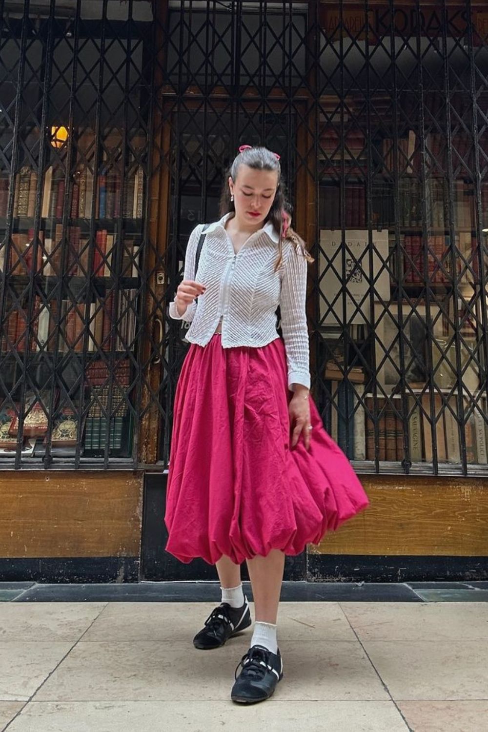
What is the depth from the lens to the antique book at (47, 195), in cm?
368.6
